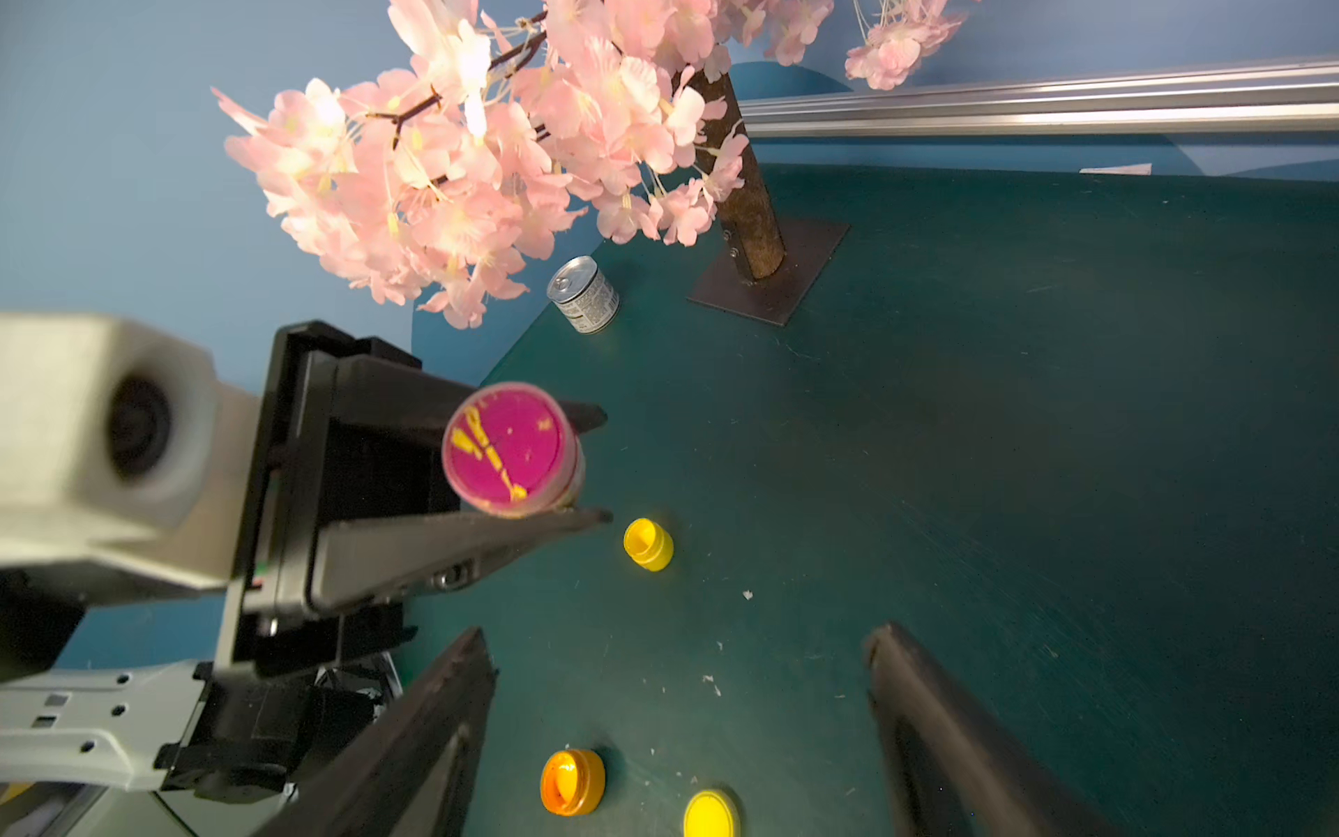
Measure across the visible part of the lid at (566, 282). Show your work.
True span: about 7.3 cm
Opposite edges: (549, 298), (593, 261)
Span in the image = sqrt((593 - 549)^2 + (298 - 261)^2) = 57 px
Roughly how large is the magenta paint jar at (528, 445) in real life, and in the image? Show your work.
True span: about 3.7 cm
Opposite edges: (443, 467), (575, 434)
Span in the image = sqrt((575 - 443)^2 + (467 - 434)^2) = 136 px
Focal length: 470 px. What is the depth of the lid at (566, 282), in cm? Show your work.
Depth = focal length * true span / span in the image = 470 * 7.3 / 57 = 60.2 cm
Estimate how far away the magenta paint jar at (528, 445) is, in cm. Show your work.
Depth = focal length * true span / span in the image = 470 * 3.7 / 136 = 12.8 cm
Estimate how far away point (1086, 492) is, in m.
0.302
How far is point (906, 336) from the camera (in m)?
0.422
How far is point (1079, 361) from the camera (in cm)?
34.7
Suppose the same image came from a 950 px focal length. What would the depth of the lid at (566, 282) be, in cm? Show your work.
Depth = focal length * true span / span in the image = 950 * 7.3 / 57 = 121.7 cm
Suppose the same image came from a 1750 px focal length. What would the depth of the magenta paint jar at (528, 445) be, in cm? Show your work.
Depth = focal length * true span / span in the image = 1750 * 3.7 / 136 = 47.6 cm
